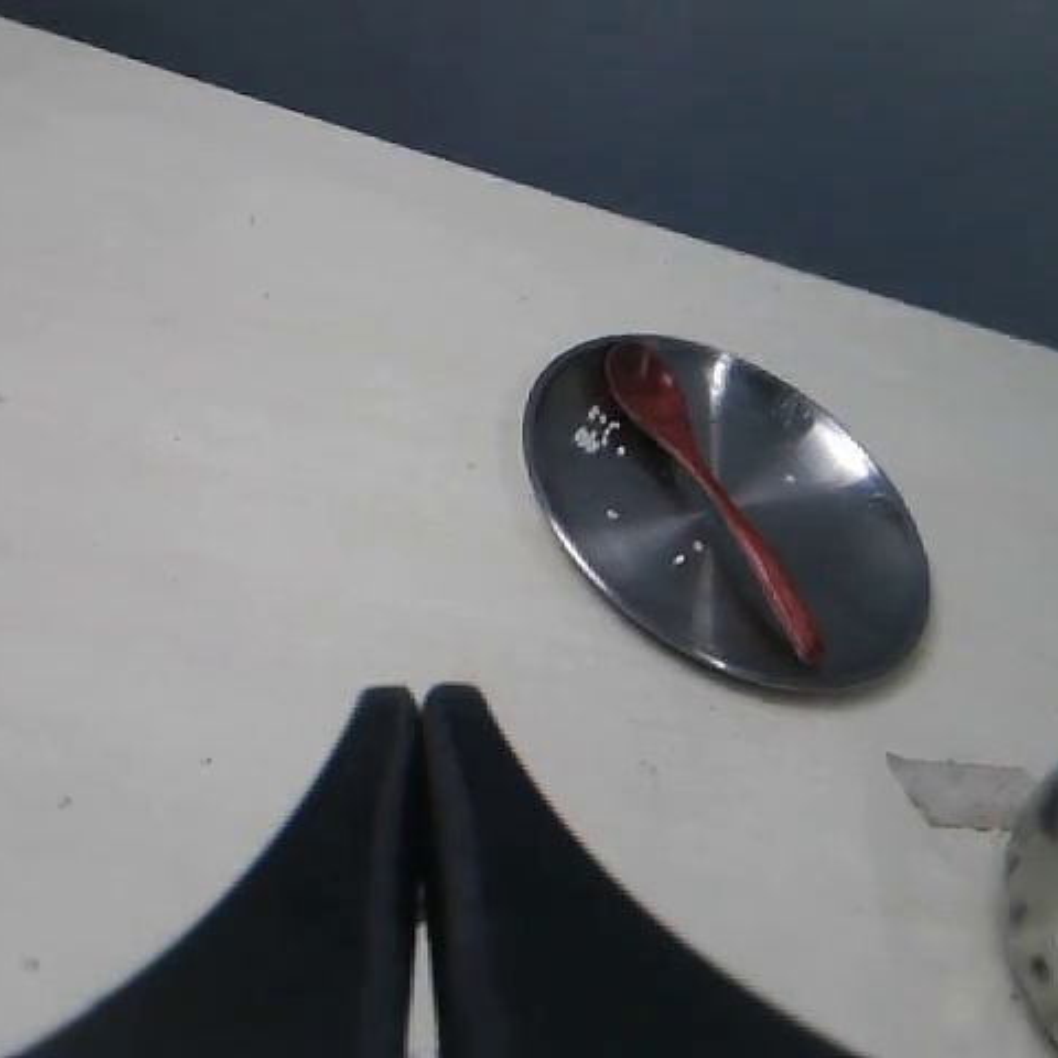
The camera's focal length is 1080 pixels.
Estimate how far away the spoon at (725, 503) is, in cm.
49.2
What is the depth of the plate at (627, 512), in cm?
46.1
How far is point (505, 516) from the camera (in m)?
0.455
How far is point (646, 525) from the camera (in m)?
0.473
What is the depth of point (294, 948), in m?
0.069
